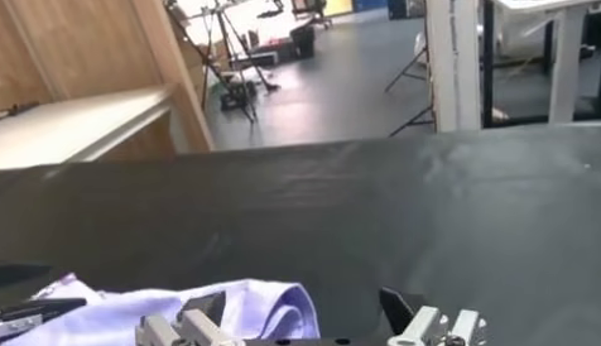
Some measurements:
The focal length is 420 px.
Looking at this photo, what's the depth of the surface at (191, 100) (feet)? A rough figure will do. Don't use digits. Four feet
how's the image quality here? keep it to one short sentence it's a bit soft and blurry, with the far background brightly lit.
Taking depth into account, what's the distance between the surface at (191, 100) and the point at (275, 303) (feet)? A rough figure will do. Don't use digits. Four feet
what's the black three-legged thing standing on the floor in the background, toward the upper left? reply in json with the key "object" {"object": "tripod"}
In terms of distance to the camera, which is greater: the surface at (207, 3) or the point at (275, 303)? The surface at (207, 3)
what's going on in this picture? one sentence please a robot's grippers are at the bottom edge of a dark tabletop with a crumpled pale purple cloth on the left, and a room with tripods and other gear is visible behind it.
